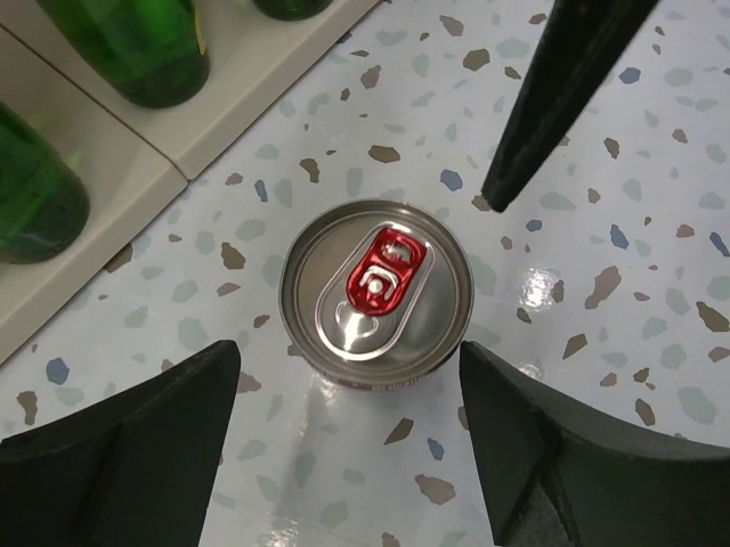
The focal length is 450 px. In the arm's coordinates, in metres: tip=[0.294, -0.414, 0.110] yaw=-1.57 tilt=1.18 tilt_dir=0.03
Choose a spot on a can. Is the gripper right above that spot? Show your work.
Can: at (376, 291)
Spot straight below the gripper: (347, 350)
Gap right in the picture ~ 0.012 m
Gap up in the picture ~ 0.009 m
Picture right, in the arm's axes = (cos(yaw), sin(yaw)) = (cos(-1.57), sin(-1.57)) = (0.001, -1.000)
Picture up, in the arm's axes = (-sin(yaw), cos(yaw)) = (1.000, 0.001)
Move = gap right * picture right + gap up * picture up = 0.012 * (0.001, -1.000) + 0.009 * (1.000, 0.001) = (0.009, -0.012) m
Goal = tip + move = (0.294, -0.414) + (0.009, -0.012) = (0.303, -0.426) m
Distance to move = sqrt(0.009**2 + (-0.012)**2) = 0.015 m
Lined up (within 0.02 m)? 0.015 < 0.02, so yes
